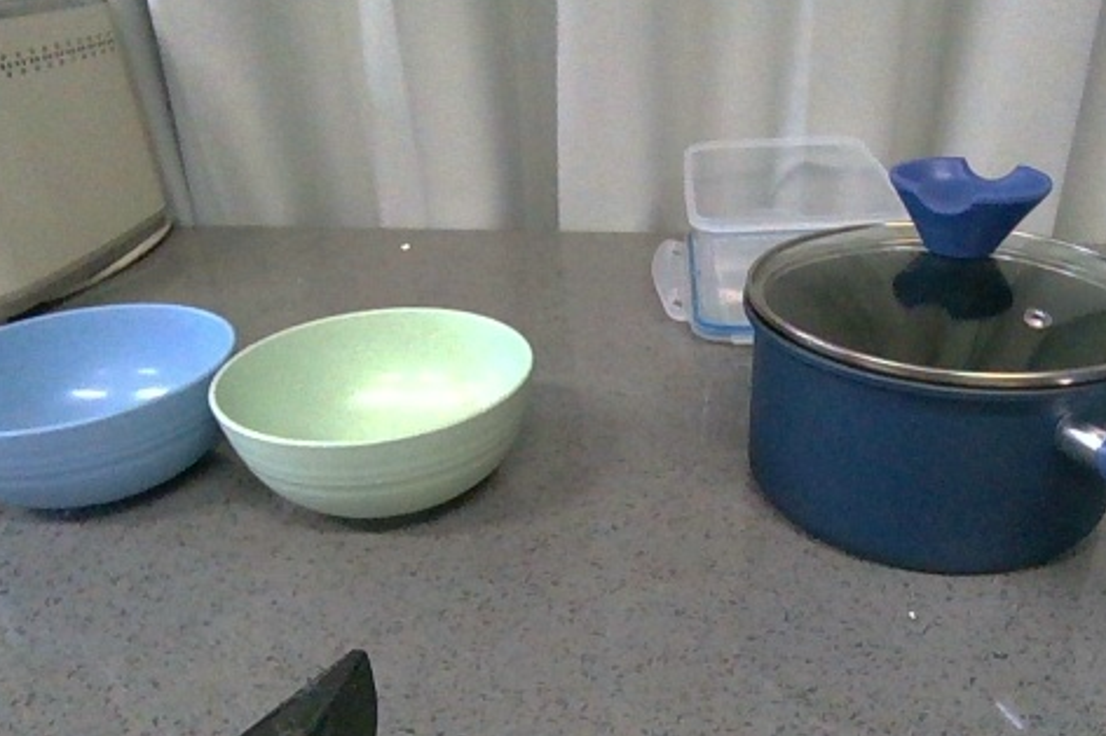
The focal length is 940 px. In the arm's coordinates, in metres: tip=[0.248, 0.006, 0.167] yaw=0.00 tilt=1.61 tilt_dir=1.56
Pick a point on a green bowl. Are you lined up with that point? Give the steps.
Green bowl: at (369, 416)
Going straight down, the gripper lands: below the picture
Gap right in the picture: about -0.151 m
Gap up in the picture: about 0.328 m
Picture right, in the arm's axes = (cos(yaw), sin(yaw)) = (cos(0.00), sin(0.00)) = (1.000, 0.000)
Picture up, in the arm's axes = (-sin(yaw), cos(yaw)) = (0.000, 1.000)
Move = gap right * picture right + gap up * picture up = -0.151 * (1.000, 0.000) + 0.328 * (0.000, 1.000) = (-0.151, 0.328) m
Target = tip + move = (0.248, 0.006) + (-0.151, 0.328) = (0.097, 0.334) m
Length of the move = sqrt((-0.151)^2 + 0.328^2) = 0.361 m
Lined up (within 0.02 m)? 0.361 >= 0.02, so no
